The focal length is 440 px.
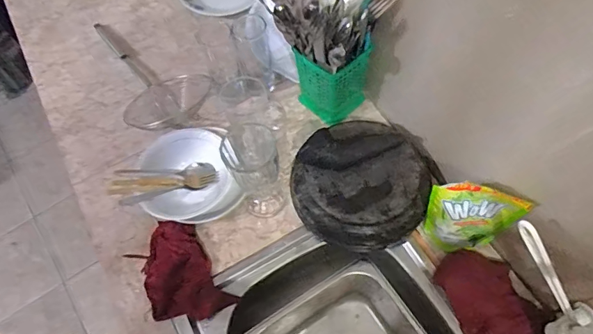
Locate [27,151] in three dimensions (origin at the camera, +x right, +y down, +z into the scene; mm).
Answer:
(-1119, -65, 1834)

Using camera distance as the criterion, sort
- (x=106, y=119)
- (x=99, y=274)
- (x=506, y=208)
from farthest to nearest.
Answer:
1. (x=99, y=274)
2. (x=106, y=119)
3. (x=506, y=208)

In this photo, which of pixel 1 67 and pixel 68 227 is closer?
pixel 68 227

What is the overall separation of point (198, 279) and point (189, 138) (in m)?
0.24

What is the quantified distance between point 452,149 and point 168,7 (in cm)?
69.8

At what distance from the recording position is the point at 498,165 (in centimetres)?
64.7

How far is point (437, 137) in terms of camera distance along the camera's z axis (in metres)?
0.75

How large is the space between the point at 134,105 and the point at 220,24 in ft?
0.83

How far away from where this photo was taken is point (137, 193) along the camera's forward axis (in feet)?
2.41

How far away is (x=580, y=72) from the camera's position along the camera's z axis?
0.47m

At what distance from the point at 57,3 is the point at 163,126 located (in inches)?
22.00

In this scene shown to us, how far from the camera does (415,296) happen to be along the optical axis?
2.267 ft

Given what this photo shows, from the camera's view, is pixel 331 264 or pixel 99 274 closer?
pixel 331 264

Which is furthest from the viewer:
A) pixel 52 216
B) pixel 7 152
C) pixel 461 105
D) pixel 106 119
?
pixel 7 152

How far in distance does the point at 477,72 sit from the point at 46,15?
988mm

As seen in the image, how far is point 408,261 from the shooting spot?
2.387 ft

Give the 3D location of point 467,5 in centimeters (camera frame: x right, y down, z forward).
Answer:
(22.7, -21.5, 58.6)

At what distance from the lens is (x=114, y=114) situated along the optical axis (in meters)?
0.89

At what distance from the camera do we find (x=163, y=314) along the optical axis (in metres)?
0.69

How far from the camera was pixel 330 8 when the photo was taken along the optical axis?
69.4cm

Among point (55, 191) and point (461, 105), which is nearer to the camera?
point (461, 105)

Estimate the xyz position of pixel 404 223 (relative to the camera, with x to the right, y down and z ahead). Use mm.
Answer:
(171, 89, 699)

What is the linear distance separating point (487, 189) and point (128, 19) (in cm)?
85.8
